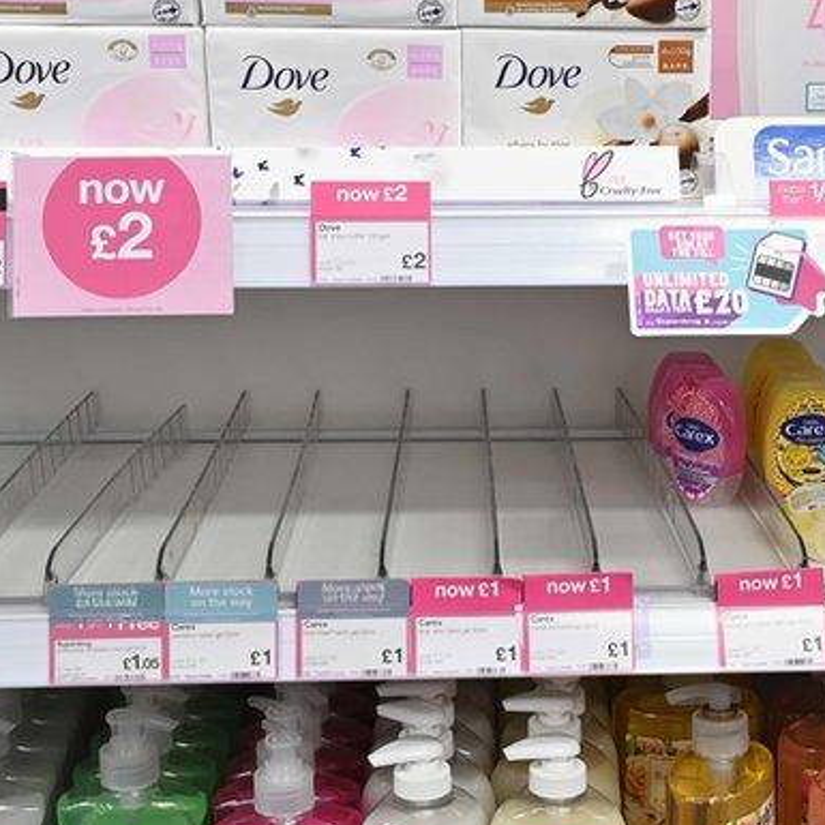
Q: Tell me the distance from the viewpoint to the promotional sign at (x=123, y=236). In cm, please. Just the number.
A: 110.2
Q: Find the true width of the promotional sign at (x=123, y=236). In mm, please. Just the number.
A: 125
